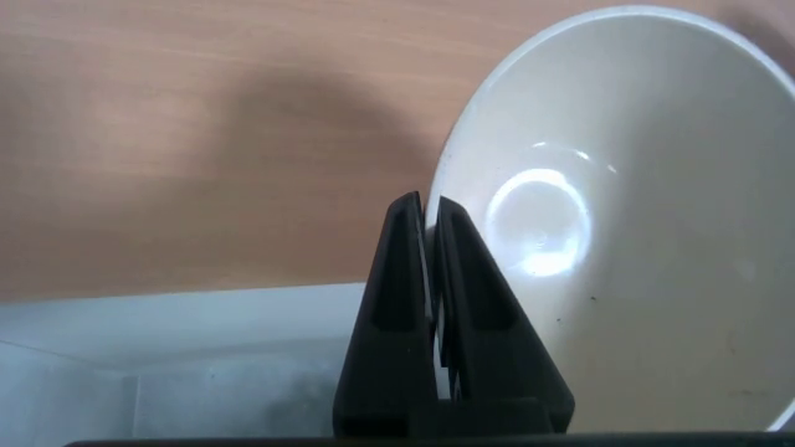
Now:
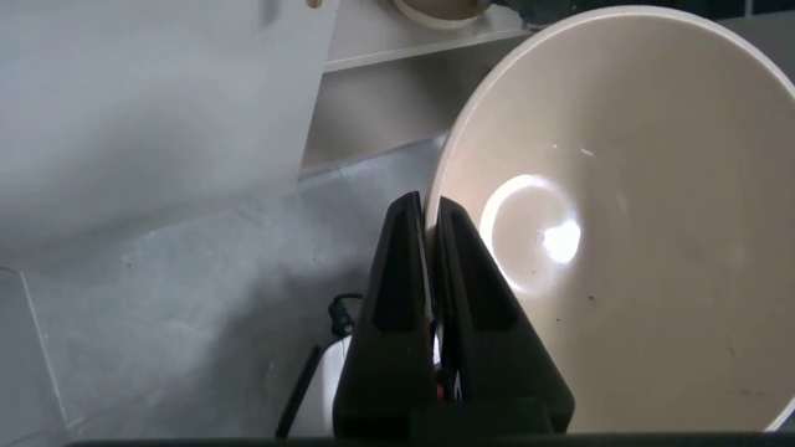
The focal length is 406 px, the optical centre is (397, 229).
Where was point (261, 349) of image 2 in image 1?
out of view
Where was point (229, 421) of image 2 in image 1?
out of view
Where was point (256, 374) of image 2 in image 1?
out of view
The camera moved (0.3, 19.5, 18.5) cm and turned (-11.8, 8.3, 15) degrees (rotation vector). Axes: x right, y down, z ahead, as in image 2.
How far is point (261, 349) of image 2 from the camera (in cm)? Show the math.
Match in image 1: out of view, so can't triangulate
Depth ≈ 71.4 cm
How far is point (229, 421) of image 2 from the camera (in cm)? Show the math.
Match in image 1: out of view, so can't triangulate
Depth ≈ 67.3 cm
